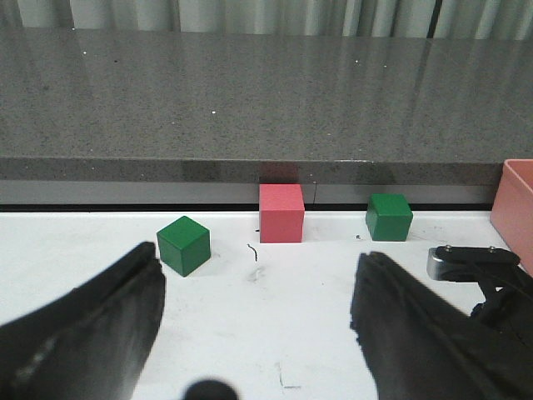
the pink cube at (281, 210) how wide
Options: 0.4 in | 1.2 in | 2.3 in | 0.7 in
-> 2.3 in
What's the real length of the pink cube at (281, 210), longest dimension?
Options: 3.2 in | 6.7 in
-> 3.2 in
